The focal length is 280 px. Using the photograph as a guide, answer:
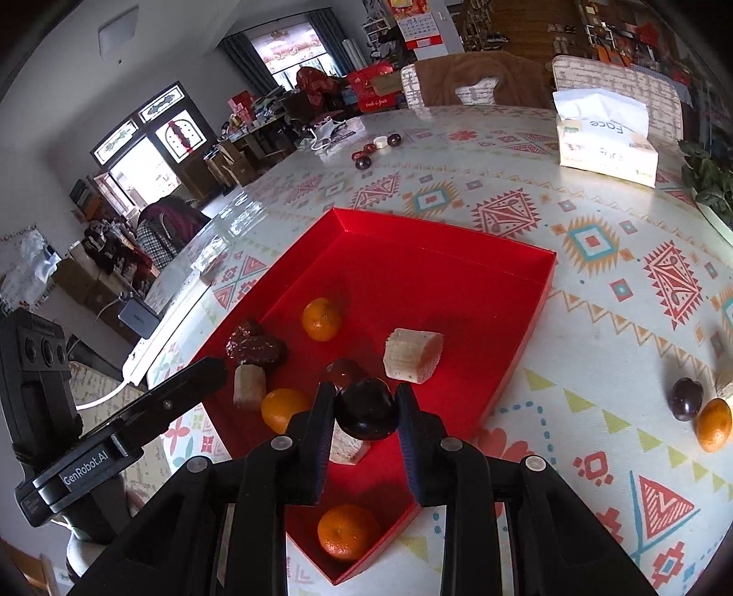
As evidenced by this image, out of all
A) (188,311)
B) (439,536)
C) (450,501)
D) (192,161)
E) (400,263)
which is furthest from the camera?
(192,161)

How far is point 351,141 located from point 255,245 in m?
0.373

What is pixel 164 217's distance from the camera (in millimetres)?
940

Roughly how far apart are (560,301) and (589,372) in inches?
2.32

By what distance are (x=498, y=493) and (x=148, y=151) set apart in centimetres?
554.6

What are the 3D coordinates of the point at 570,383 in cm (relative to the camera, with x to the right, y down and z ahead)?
(13.0, 4.1, 13.7)

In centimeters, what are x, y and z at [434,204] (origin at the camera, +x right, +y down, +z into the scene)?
(8.3, -12.7, 29.5)

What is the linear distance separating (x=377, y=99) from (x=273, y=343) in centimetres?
282.6

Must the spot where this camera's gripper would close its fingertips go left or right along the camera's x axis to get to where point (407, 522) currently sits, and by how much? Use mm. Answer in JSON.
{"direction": "right", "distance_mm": 22}

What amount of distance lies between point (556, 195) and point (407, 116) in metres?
0.512

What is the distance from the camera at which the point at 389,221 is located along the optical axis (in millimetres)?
253

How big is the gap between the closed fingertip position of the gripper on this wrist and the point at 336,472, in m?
0.075

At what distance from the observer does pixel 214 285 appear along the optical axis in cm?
39.9

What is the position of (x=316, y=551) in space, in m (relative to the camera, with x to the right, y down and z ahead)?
(-0.025, 0.130, 0.114)

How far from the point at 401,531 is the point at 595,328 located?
0.588ft

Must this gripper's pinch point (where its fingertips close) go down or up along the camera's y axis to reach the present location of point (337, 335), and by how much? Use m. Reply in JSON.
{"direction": "up", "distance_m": 0.021}

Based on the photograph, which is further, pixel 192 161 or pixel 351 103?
pixel 192 161

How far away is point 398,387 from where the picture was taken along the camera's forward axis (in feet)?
0.382

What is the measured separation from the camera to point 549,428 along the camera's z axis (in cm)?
12.9

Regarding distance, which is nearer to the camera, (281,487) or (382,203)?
(281,487)

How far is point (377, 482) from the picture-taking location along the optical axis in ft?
0.490

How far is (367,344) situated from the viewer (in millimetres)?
215

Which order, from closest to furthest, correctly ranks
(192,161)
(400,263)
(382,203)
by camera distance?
(400,263) → (382,203) → (192,161)

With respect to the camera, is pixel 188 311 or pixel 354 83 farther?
pixel 354 83

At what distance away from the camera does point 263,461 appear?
0.227 ft

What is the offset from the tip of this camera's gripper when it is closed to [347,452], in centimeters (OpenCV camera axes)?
(-1.0, 4.3, 2.3)

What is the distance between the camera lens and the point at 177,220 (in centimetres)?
99.4
